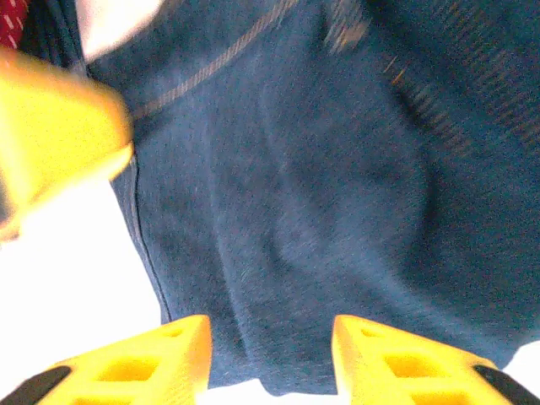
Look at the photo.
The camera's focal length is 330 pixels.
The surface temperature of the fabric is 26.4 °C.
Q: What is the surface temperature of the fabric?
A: The surface temperature of the fabric is 26.4 °C.
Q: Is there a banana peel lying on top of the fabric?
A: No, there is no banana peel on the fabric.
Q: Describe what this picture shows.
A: A piece of dark blue fabric with stitched seams lies on a white surface, with yellow gripper fingers at the bottom edge and a blurry yellow object at the left.
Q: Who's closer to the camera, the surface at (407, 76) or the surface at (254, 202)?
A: surface at (407, 76)
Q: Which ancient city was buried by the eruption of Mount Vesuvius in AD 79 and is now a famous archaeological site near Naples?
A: The city was Pompeii.
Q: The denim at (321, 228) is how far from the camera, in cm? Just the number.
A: 15.0
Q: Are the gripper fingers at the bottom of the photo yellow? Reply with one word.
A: Yes
